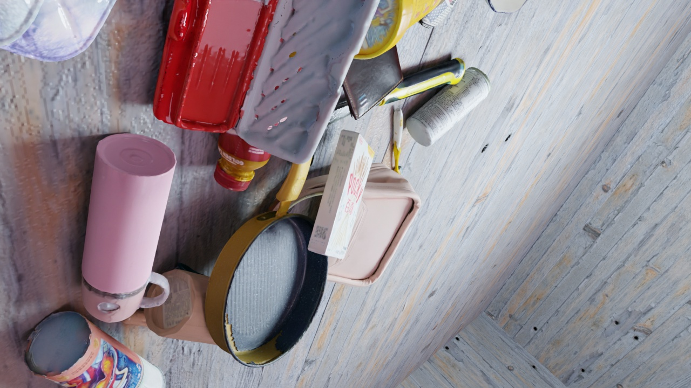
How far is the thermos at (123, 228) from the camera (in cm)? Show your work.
Opposite edges: (132, 134), (123, 320)
Physical size parallel to the image plane: about 18.2 cm
Size in pixels = sqrt((132 - 123)^2 + (320 - 134)^2) = 186 px
Focal length: about 500 px
Depth = focal length * physical size / size in pixels = 500 * 18.2 / 186 = 48.9 cm
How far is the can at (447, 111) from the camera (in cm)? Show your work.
Opposite edges: (412, 137), (485, 74)
Physical size parallel to the image plane: about 15.8 cm
Size in pixels = sqrt((485 - 412)^2 + (137 - 74)^2) = 96 px
Depth = focal length * physical size / size in pixels = 500 * 15.8 / 96 = 82.3 cm
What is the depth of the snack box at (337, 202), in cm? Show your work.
Opposite edges: (358, 133), (324, 256)
Physical size parallel to the image plane: about 16.5 cm
Size in pixels = sqrt((358 - 324)^2 + (256 - 133)^2) = 128 px
Depth = focal length * physical size / size in pixels = 500 * 16.5 / 128 = 64.5 cm
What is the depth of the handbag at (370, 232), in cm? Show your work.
Opposite edges: (373, 163), (372, 283)
Physical size parallel to the image plane: about 18.1 cm
Size in pixels = sqrt((373 - 372)^2 + (283 - 163)^2) = 120 px
Depth = focal length * physical size / size in pixels = 500 * 18.1 / 120 = 75.4 cm
